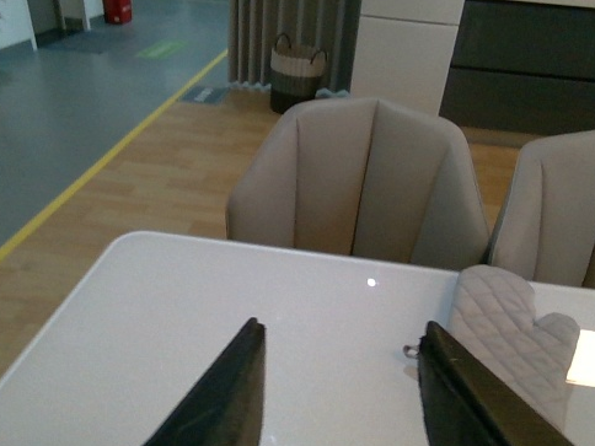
The 3D distance between the mitt at (512,328) and the spot at (498,331) comes to 0.020 m.
Looking through the camera, the spot at (477,248) is about 0.804 m away.
The mitt at (512,328) appears at a camera distance of 0.598 m.
The spot at (548,257) has a depth from the camera of 0.844 m.
Seen from the camera, the spot at (470,366) lies at a depth of 0.082 m.
